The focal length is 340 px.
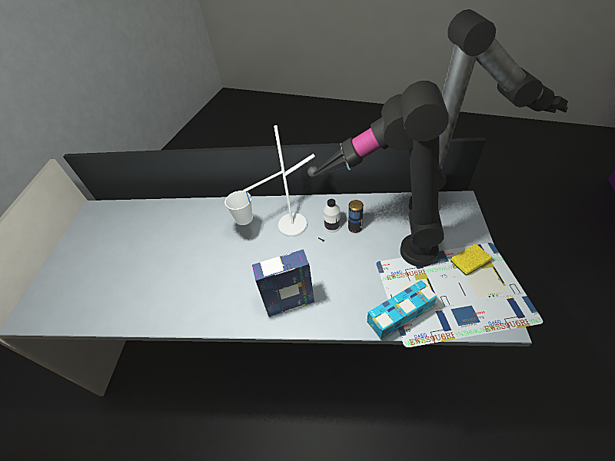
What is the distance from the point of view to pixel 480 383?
5.164ft

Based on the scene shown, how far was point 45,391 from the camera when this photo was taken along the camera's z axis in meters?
1.712

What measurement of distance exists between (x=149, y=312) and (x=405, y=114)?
1.012 metres

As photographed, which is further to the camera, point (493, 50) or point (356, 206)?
point (356, 206)

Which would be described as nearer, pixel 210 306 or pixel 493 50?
pixel 493 50

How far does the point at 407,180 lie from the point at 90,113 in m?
2.160

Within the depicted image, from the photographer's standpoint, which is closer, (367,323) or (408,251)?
(367,323)

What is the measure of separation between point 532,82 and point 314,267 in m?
0.866

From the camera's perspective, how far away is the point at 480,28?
2.764ft

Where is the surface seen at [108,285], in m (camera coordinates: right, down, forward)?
(-0.730, 0.201, 1.253)

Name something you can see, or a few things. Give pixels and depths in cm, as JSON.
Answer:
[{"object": "bottle", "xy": [331, 217], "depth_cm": 126.1}, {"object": "sponge", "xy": [470, 259], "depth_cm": 116.9}, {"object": "box", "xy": [400, 309], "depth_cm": 102.5}]

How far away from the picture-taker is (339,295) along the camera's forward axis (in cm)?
114.8

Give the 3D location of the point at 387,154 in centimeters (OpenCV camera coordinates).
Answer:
(32.1, -30.9, 138.2)

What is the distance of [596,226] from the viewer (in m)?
2.092

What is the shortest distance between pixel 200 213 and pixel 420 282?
929mm

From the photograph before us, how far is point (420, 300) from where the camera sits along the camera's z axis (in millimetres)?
1039

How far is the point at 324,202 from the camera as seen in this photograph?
1440 mm

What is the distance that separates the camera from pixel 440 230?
1057 mm
